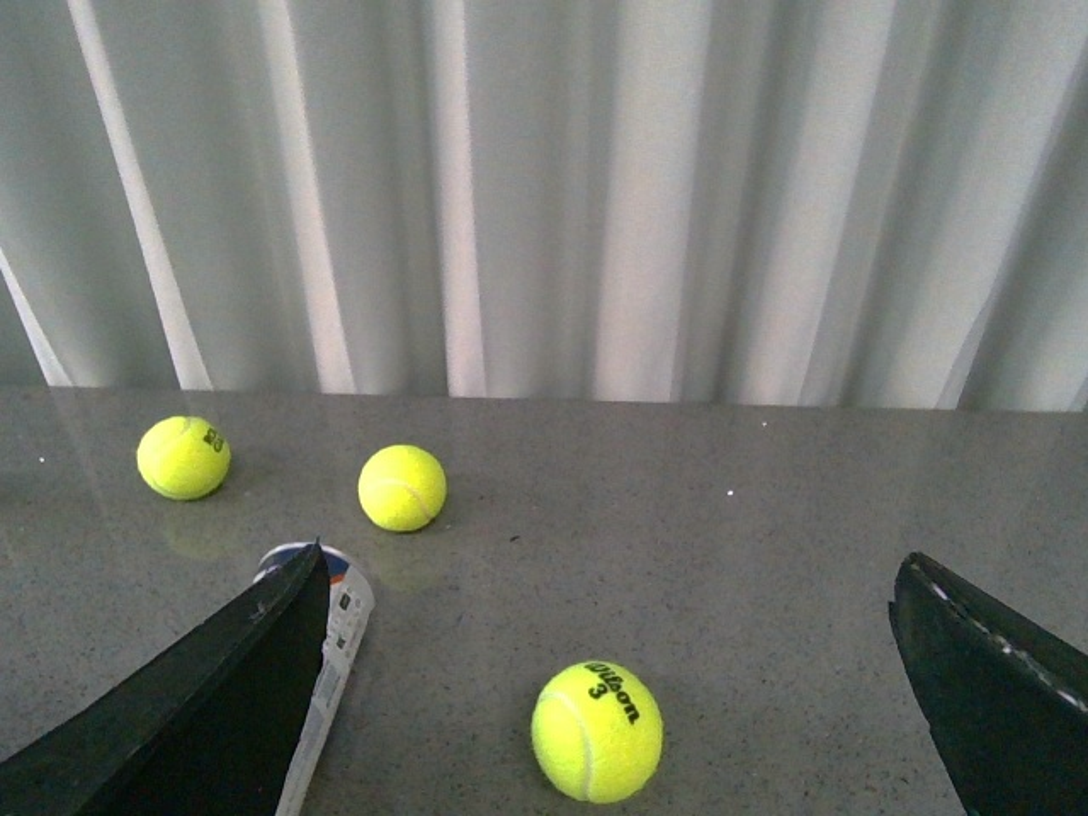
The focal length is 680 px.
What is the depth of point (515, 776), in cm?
36.2
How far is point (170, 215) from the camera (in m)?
0.63
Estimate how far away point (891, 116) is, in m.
0.59
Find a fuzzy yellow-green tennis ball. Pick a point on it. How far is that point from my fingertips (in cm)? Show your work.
Where the fingertips would meet: pixel (597, 568), depth ≈ 10.0 cm
Fuzzy yellow-green tennis ball: pixel (599, 731), depth ≈ 32.6 cm
Forward = object depth - fingertip depth = 32.6 - 10.0 = 22.6 cm
Right of the fingertips ≈ 1.8 cm
Down from the fingertips ≈ 13.0 cm
Distance = √(forward² + right² + down²) = √(22.6² + 1.8² + 13.0²) = 26.1 cm
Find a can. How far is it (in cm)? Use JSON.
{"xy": [349, 590], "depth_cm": 42.5}
